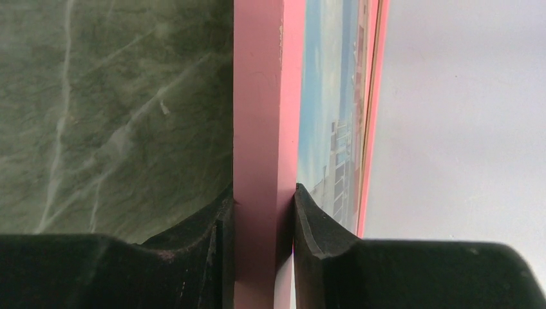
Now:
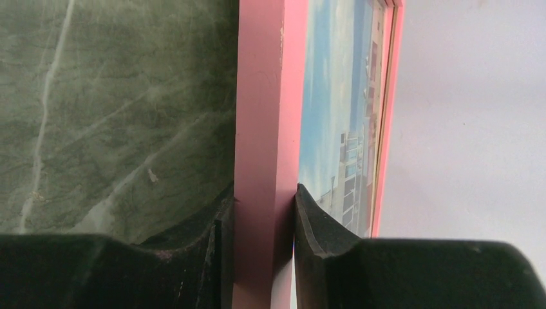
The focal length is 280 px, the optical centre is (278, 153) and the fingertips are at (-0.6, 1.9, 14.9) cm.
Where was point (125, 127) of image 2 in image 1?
[138, 60]
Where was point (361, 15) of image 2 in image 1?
out of view
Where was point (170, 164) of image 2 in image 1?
[179, 99]
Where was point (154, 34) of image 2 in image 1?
out of view
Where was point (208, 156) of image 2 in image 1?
[213, 95]
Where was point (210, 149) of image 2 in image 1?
[214, 89]
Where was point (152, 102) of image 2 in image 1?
[160, 38]
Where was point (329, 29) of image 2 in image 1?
out of view
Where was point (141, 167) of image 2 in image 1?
[154, 98]
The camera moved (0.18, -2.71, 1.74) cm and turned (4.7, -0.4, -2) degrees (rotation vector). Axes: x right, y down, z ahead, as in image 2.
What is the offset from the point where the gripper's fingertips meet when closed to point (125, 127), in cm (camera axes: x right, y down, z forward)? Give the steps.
In image 1: (138, 60)
Lens distortion: small
Without the rotation = (138, 60) rotated by (-4.7, 0.4, 2) degrees = (147, 81)
Shift in y = 81 - 127 = -46 px
Pixels from centre = 81 - 153 = -72 px
Depth = (focal length * move down - pixels from centre * move ahead) / shift = (280 * (-2.71) - (-72) * 1.74) / (-46) = (-758.8 - (-125.28)) / (-46) = -633.52 / (-46) = 13.8 cm
Right of the camera = (x - centre x) * depth / focal length = (125 - 278) * 13.8 / 280 = -7.5 cm
Down from the camera = (y - centre y) * depth / focal length = (127 - 153) * 13.8 / 280 = -1.3 cm
Offset = (right, down, depth) - fingertips = (-7.5, -1.3, 13.8) - (-0.6, 1.9, 14.9) = (-6.9, -3.2, -1.1) cm
Between the fingers? no
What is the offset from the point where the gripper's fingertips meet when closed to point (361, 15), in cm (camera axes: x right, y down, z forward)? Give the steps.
In image 1: out of view, so can't triangulate
Depth by eye: about 29.3 cm
Right of the camera: about 8.8 cm
Down from the camera: about -14.6 cm
Offset = (right, down, depth) - fingertips = (8.8, -14.6, 29.3) - (-0.6, 1.9, 14.9) = (9.4, -16.5, 14.4) cm
Between the fingers? no
